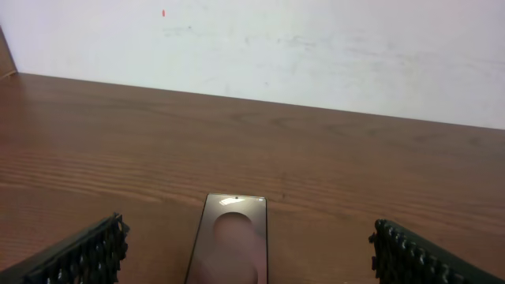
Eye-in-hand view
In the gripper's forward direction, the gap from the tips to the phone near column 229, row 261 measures 107 mm.
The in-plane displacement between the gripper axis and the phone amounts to 25 mm to the left and 148 mm down.
